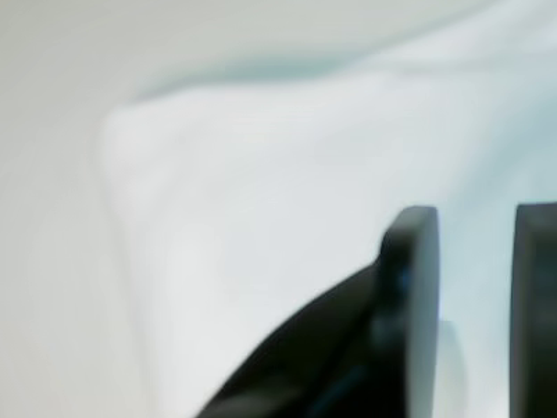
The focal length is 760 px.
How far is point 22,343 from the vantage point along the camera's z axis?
229mm

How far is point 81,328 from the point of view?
0.226 meters

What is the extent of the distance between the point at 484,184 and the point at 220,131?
7.5 cm

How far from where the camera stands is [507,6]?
0.717 feet

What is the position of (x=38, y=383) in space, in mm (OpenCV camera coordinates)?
(-62, 48, 226)

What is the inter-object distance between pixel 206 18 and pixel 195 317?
84mm

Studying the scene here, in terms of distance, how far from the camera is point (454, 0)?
220 millimetres

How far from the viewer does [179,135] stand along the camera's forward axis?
0.754 feet

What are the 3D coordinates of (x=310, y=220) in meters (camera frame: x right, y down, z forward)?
(0.010, 0.003, 0.219)

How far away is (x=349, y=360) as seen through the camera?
8.6 centimetres

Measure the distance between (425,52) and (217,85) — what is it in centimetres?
5.9

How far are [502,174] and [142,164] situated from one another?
0.100m

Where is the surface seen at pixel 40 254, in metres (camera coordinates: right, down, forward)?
(-0.061, 0.014, 0.232)

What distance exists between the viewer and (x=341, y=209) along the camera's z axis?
0.219 meters

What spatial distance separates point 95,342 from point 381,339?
5.98 inches

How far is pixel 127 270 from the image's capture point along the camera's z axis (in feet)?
0.743

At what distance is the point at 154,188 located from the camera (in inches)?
9.00
